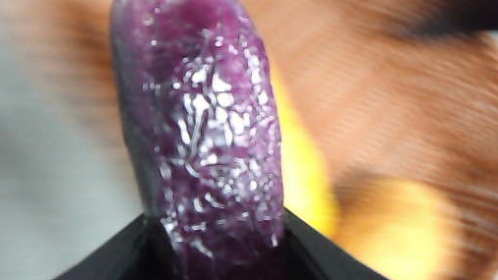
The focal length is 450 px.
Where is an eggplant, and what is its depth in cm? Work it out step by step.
Location: (200, 140)
Edges: (137, 178), (281, 156)
Size in pixels = √((281 - 137)² + (178 - 156)²) = 146 px
Actual size ≈ 3.8 cm
Distance from the camera = focal length · actual size / size in pixels = 450 · 3.8 / 146 = 11.7 cm
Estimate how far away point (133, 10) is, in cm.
11.0
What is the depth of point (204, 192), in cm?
11.1
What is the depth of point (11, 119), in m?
0.377
